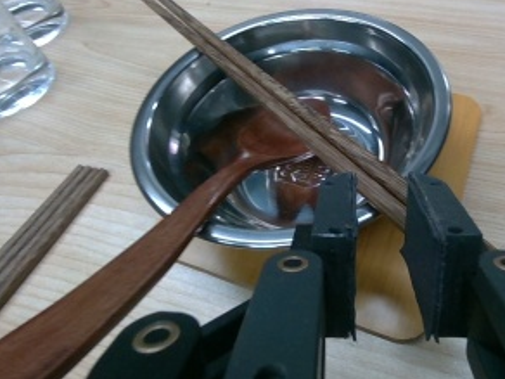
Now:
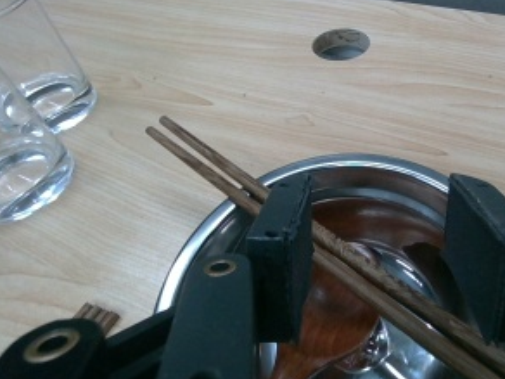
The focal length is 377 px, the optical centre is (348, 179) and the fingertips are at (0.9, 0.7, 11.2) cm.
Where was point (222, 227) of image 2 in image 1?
[186, 73]
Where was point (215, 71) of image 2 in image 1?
out of view
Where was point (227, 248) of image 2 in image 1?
[190, 98]
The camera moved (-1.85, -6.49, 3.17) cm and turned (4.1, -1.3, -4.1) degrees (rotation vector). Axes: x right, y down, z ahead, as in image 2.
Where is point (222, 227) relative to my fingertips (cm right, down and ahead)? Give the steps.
Match in image 1: (186, 73)
Lens distortion: small
Without the rotation = (186, 73) rotated by (-4.1, 1.3, 4.1) degrees = (206, 92)
Disparity in y = 92 − 227 = -135 px
Pixels from centre = 92 − 179 = -87 px
Depth = (focal length × move down − pixels from centre × move ahead) ÷ disparity = (377 × (-6.49) − (-87) × 3.17) ÷ (-135) = (-2446.73 − (-275.79)) ÷ (-135) = -2170.94 ÷ (-135) = 16.1 cm
Right of the camera = (x − centre x) × depth ÷ focal length = (222 − 348) × 16.1 ÷ 377 = -5.4 cm
Down from the camera = (y − centre y) × depth ÷ focal length = (227 − 179) × 16.1 ÷ 377 = 2.0 cm
From the fingertips = (right, down, depth) − fingertips = (-5.4, 2.0, 16.1) − (0.9, 0.7, 11.2) = (-6.3, 1.3, 4.9) cm
Between the fingers? no
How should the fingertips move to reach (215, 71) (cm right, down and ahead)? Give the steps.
Match in image 1: out of view, so can't triangulate
Estimated depth ≈ 31.0 cm
Right of the camera = (x − centre x) × depth ÷ focal length = (215 − 348) × 31.0 ÷ 377 = -10.9 cm
Down from the camera = (y − centre y) × depth ÷ focal length = (71 − 179) × 31.0 ÷ 377 = -8.9 cm
From the fingertips = (right, down, depth) − fingertips = (-10.9, -8.9, 31.0) − (0.9, 0.7, 11.2) = (-11.8, -9.6, 19.8) cm
Between the fingers? no
